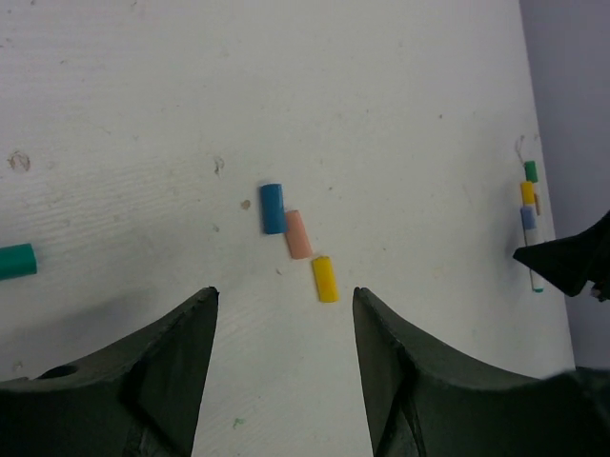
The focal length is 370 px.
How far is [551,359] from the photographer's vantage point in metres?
0.554

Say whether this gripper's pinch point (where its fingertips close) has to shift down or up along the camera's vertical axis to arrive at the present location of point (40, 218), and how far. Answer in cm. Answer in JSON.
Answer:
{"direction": "up", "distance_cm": 3.0}

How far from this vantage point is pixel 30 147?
0.503 feet

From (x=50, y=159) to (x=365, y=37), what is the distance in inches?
9.68

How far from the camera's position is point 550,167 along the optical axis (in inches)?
23.42

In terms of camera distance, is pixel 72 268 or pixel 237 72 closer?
pixel 72 268

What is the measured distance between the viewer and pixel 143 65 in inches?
7.27

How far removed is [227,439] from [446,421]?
0.186 meters

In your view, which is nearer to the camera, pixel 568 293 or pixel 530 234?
pixel 568 293

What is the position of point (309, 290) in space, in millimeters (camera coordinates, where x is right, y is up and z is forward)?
(-1, -40, 250)

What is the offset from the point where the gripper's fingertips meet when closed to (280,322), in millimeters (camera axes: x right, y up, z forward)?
(-11, -33, 85)

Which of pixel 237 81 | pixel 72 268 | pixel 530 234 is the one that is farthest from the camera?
pixel 530 234

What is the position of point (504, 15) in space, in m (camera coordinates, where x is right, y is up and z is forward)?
(0.260, 0.290, 0.493)

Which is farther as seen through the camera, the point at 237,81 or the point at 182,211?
the point at 237,81

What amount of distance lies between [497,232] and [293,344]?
1.055 feet

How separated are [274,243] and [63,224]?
113 mm

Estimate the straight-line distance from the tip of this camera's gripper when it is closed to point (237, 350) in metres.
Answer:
0.085

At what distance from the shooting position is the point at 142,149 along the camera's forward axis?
0.183 metres

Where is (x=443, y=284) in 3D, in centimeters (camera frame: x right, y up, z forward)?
(12.9, -5.2, 36.2)

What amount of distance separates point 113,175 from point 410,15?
12.11 inches

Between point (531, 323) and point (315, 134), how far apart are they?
43.7cm

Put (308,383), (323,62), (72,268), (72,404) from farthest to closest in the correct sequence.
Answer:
(323,62) → (308,383) → (72,268) → (72,404)

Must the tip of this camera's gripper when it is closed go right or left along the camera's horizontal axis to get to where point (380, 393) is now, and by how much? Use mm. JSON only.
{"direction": "right", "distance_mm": 27}

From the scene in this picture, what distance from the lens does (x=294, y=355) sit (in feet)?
0.786

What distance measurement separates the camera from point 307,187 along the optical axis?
0.827 ft

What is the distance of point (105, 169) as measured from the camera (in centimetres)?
17.1

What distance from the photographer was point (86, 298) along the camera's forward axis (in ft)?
0.539
